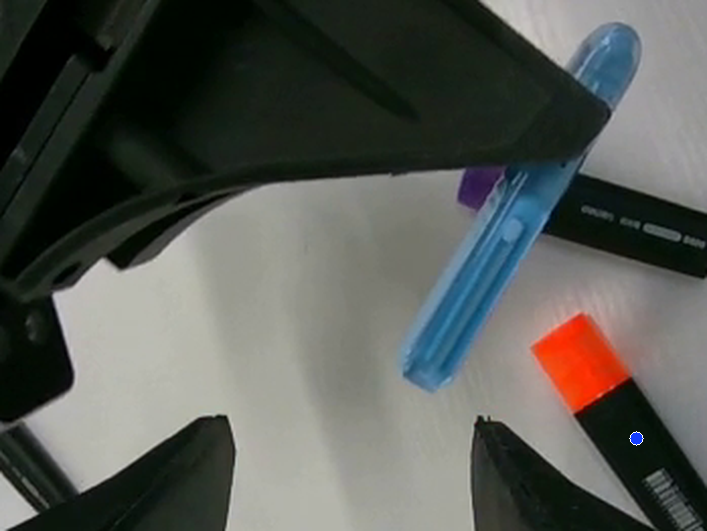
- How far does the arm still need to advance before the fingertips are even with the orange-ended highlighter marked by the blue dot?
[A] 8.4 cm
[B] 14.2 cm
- [A] 8.4 cm
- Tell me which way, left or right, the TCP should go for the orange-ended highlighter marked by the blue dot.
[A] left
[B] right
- [B] right
